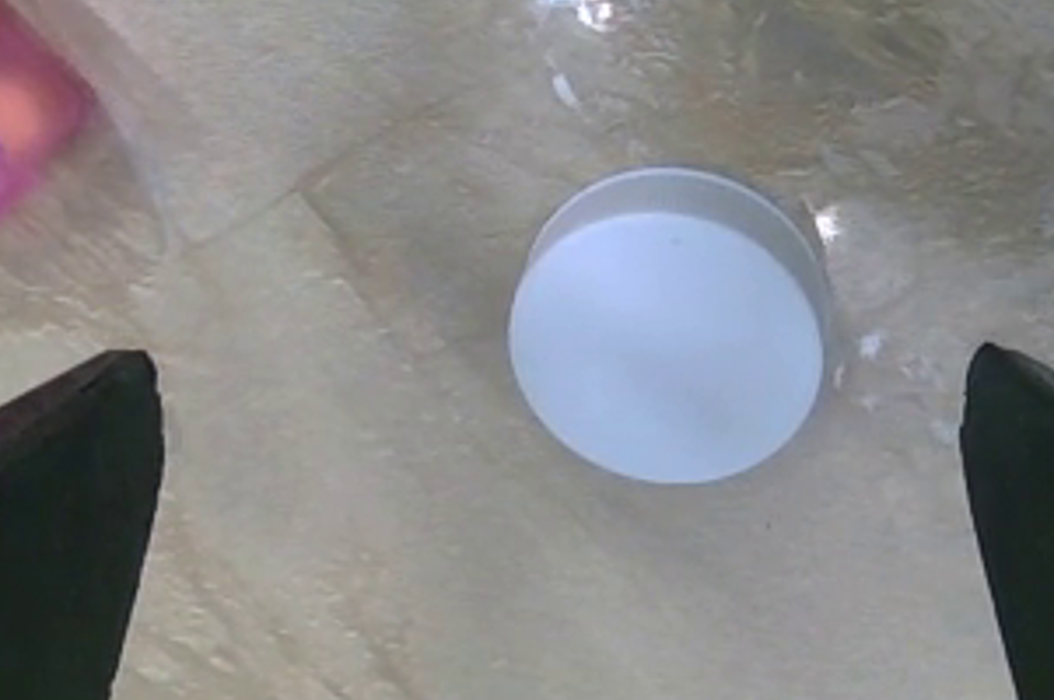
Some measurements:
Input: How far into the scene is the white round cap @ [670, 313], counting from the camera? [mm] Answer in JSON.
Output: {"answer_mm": 165}
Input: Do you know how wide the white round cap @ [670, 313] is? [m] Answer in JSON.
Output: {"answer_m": 0.038}
